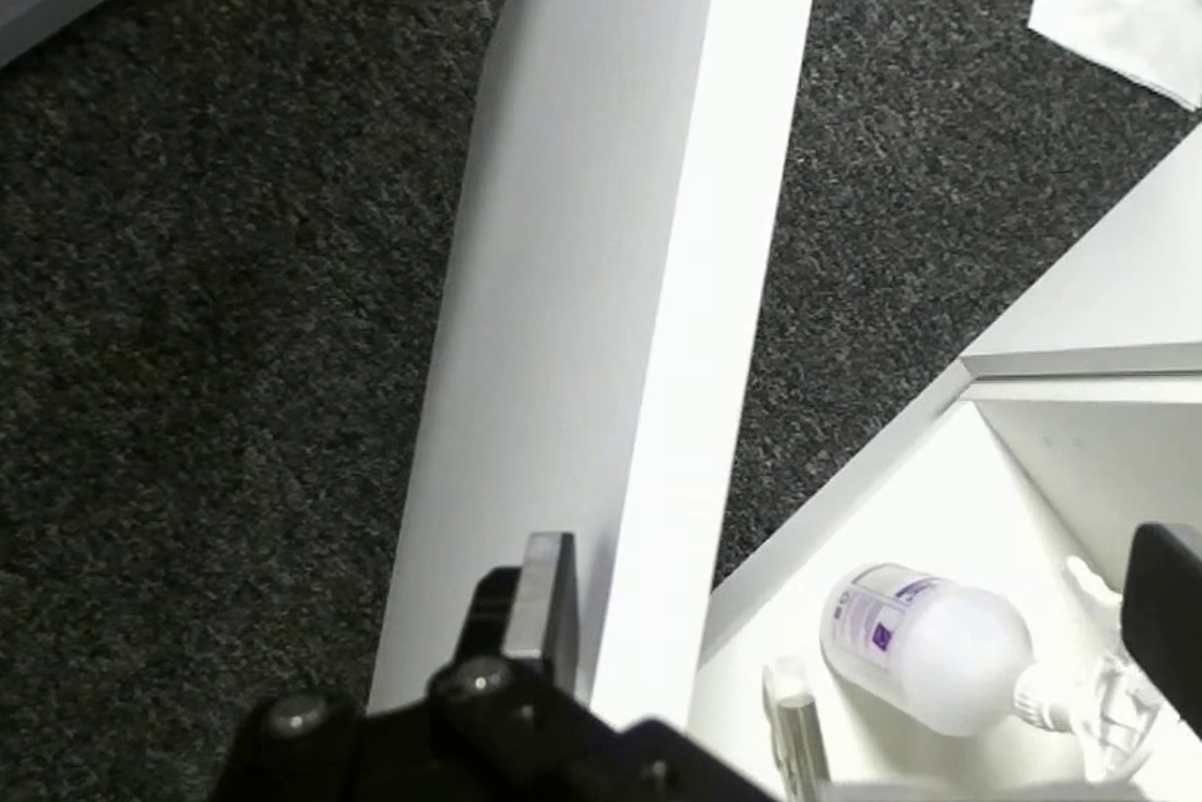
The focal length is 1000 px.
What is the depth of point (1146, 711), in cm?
44.6
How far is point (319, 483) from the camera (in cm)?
74.5
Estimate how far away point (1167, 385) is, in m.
0.545
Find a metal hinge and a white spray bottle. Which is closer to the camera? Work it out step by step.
Metal hinge: at (797, 743), depth ≈ 66.3 cm
White spray bottle: at (929, 652), depth ≈ 56.5 cm
Compare the depths: 56.5 < 66.3
Closer to the camera: white spray bottle
